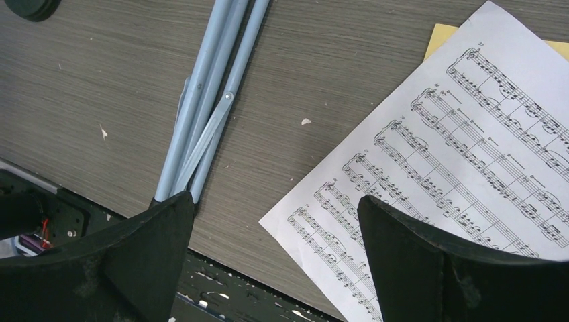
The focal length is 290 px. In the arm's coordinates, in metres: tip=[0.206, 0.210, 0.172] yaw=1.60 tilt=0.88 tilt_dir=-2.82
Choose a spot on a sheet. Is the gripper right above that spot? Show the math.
Sheet: pixel (455, 152)
Spot straight below the gripper: (327, 176)
Error right in the picture ~ 0.117 m
Error up in the picture ~ 0.024 m
Picture right, in the arm's axes = (cos(yaw), sin(yaw)) = (cos(1.60), sin(1.60)) = (-0.029, 1.000)
Picture up, in the arm's axes = (-sin(yaw), cos(yaw)) = (-1.000, -0.029)
Move = error right * picture right + error up * picture up = 0.117 * (-0.029, 1.000) + 0.024 * (-1.000, -0.029) = (-0.027, 0.116) m
Target = tip + move = (0.206, 0.210) + (-0.027, 0.116) = (0.179, 0.326) m
Distance to move = sqrt((-0.027)**2 + 0.116**2) = 0.119 m
Lined up (within 0.02 m)? 0.119 >= 0.02, so no
